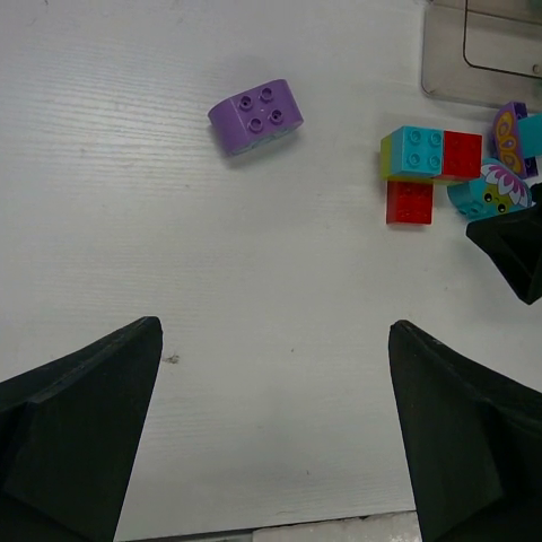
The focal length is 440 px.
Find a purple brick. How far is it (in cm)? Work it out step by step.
Location: (263, 113)
Endpoints: (216, 133), (294, 101)
Size in pixels = sqrt((294 - 216)^2 + (133 - 101)^2) = 84 px
Physical size ≈ 5.8 cm
Depth = focal length * physical size / size in pixels = 440 * 5.8 / 84 = 30.4 cm
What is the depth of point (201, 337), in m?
0.34
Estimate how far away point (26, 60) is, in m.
0.30
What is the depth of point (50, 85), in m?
0.31
